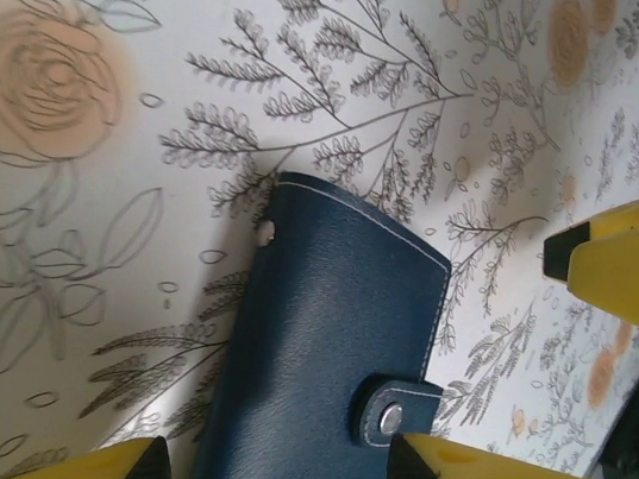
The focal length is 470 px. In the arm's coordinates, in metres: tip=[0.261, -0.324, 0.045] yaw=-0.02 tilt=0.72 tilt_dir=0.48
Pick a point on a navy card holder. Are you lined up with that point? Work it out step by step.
Navy card holder: pixel (327, 357)
Going straight down, the gripper lands at: (238, 429)
Offset right in the picture: about 0.026 m
Offset up in the picture: about 0.013 m
Picture right, in the arm's axes = (cos(yaw), sin(yaw)) = (cos(-0.02), sin(-0.02)) = (1.000, -0.020)
Picture up, in the arm's axes = (-sin(yaw), cos(yaw)) = (0.020, 1.000)
Move = offset right * picture right + offset up * picture up = 0.026 * (1.000, -0.020) + 0.013 * (0.020, 1.000) = (0.026, 0.012) m
New position = tip + move = (0.261, -0.324) + (0.026, 0.012) = (0.287, -0.312) m
Length of the move = sqrt(0.026^2 + 0.012^2) = 0.029 m
Lined up (within 0.02 m)? 0.029 >= 0.02, so no
